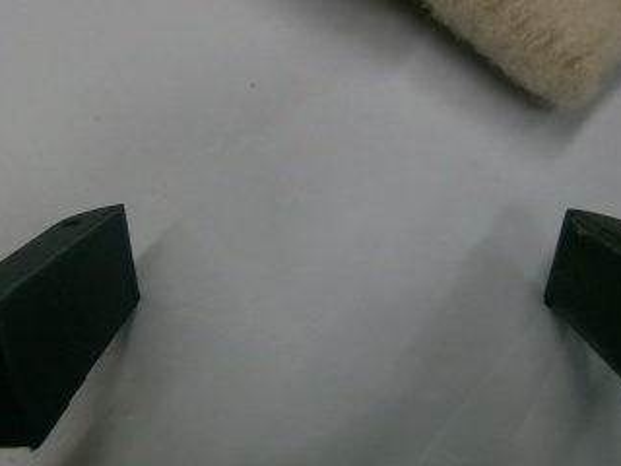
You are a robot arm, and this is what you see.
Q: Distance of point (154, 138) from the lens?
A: Around 114 millimetres.
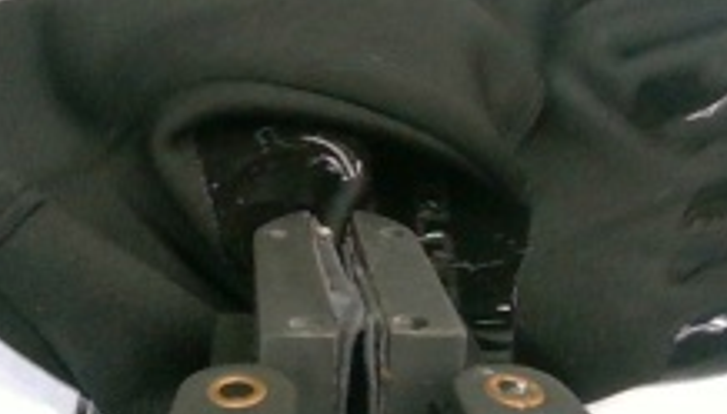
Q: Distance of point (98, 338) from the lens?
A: Around 89 millimetres.
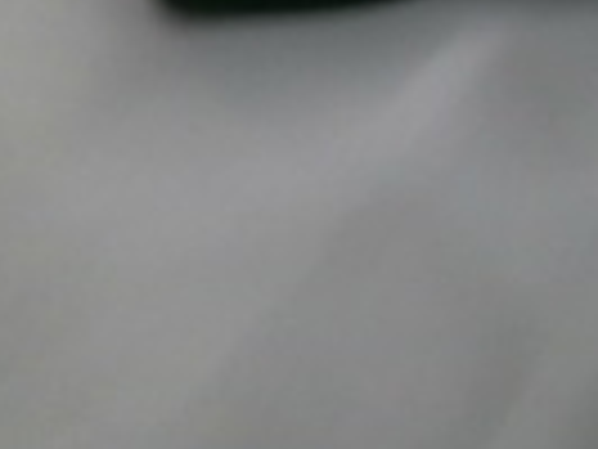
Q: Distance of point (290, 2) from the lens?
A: Around 131 millimetres.
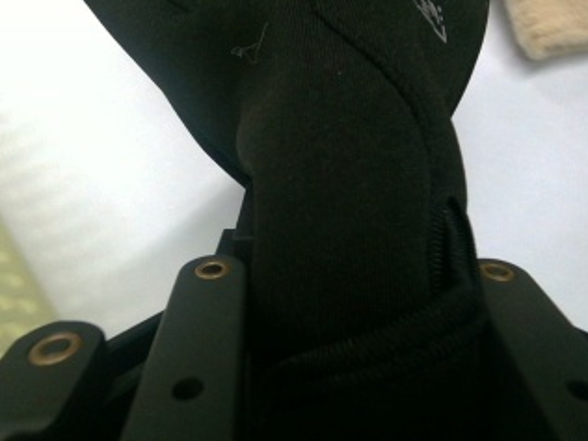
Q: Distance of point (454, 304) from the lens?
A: Around 69 millimetres.
